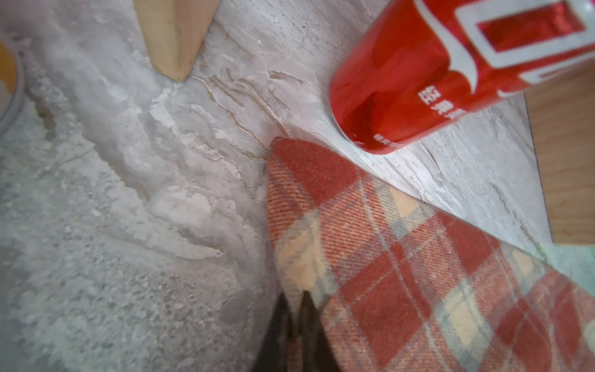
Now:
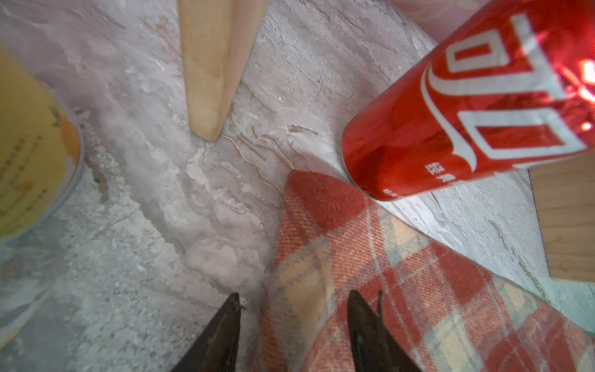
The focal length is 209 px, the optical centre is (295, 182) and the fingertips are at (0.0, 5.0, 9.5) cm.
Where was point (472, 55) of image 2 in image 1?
out of view
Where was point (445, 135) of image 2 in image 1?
[441, 47]
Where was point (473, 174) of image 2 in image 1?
[473, 98]
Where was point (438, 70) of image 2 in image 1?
out of view
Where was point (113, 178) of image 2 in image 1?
[62, 114]
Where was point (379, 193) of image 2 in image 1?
[370, 142]
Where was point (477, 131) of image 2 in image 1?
[478, 31]
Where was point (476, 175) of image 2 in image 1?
[477, 100]
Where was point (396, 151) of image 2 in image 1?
[387, 94]
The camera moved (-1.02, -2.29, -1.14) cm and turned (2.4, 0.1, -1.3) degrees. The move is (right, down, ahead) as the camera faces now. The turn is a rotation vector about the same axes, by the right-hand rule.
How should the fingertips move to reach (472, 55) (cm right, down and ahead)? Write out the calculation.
In image 1: out of view, so can't triangulate
Depth by eye ≈ 7.7 cm
Right of the camera ≈ 6.5 cm
Down from the camera ≈ -4.4 cm
Offset = (right, down, depth) − fingertips = (6.5, -4.4, 7.7) − (0.0, 5.0, 9.5) = (6.5, -9.4, -1.8) cm
Would the fingertips close on that exact spot? no
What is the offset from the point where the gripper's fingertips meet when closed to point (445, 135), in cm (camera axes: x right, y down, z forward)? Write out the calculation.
In image 1: (441, 47)
Lens distortion: small
Corrected for the turn = (441, 47) rotated by (-2.4, -0.1, 1.3) degrees = (440, 62)
Disparity in y = 62 − 135 = -73 px
Pixels from centre = 62 − 182 = -120 px
Depth = (focal length × move down − pixels from centre × move ahead) / disparity = (209 × (-2.29) − (-120) × (-1.14)) / (-73) = (-478.61 − 136.8) / (-73) = -615.41 / (-73) = 8.4 cm
Right of the camera = (x − centre x) × depth / focal length = (445 − 295) × 8.4 / 209 = 6.0 cm
Down from the camera = (y − centre y) × depth / focal length = (135 − 182) × 8.4 / 209 = -1.9 cm
Offset = (right, down, depth) − fingertips = (6.0, -1.9, 8.4) − (0.0, 5.0, 9.5) = (6.0, -6.9, -1.1) cm
Would the fingertips close on that exact spot? no
